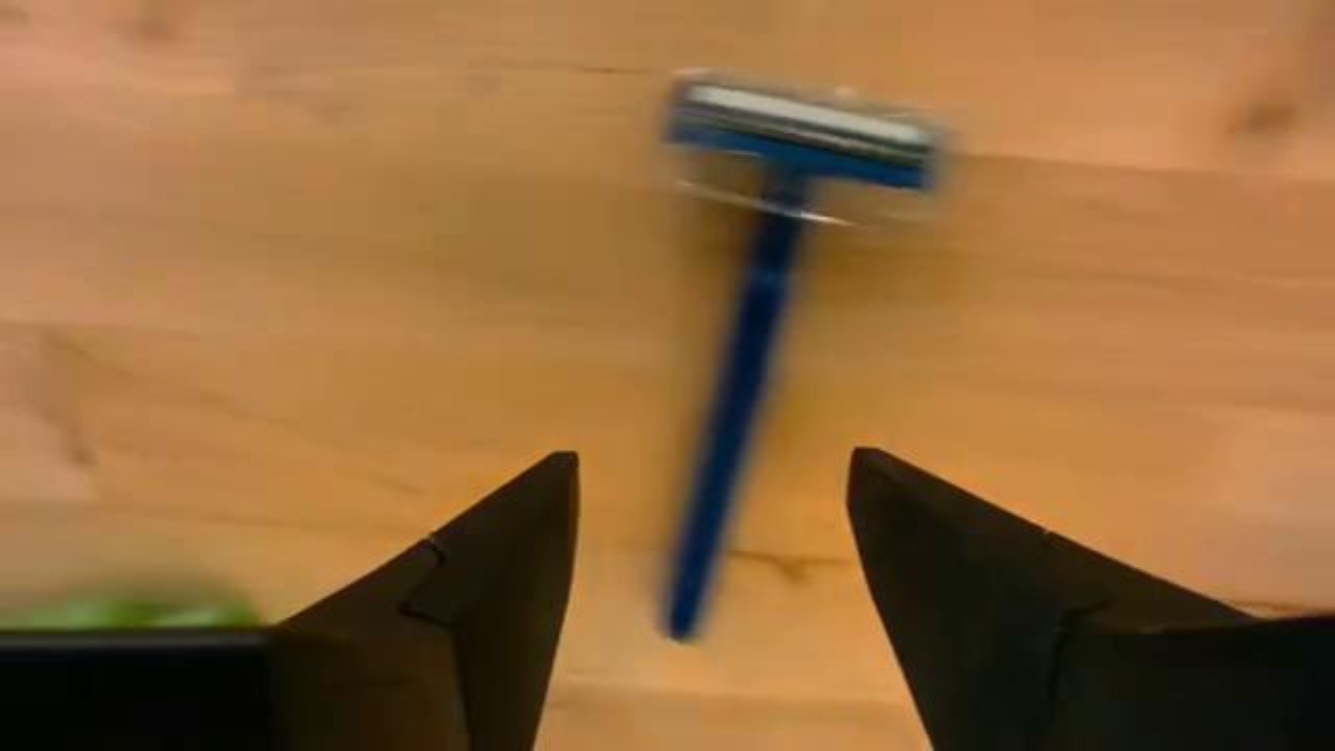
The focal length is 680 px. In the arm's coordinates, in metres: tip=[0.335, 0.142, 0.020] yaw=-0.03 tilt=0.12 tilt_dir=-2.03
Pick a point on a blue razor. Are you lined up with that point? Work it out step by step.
Blue razor: at (754, 376)
Spot straight below the gripper: (728, 413)
Offset right in the image ≈ 0.005 m
Offset up in the image ≈ 0.008 m
Image right, in the arm's axes = (cos(yaw), sin(yaw)) = (cos(-0.03), sin(-0.03)) = (1.000, -0.030)
Image up, in the arm's axes = (-sin(yaw), cos(yaw)) = (0.030, 1.000)
Move = offset right · image right + offset up · image up = 0.005 · (1.000, -0.030) + 0.008 · (0.030, 1.000) = (0.005, 0.008) m
New position = tip + move = (0.335, 0.142) + (0.005, 0.008) = (0.340, 0.150) m
Distance to move = √(0.005² + 0.008²) = 0.009 m
Lined up (within 0.02 m)? 0.009 < 0.02, so yes
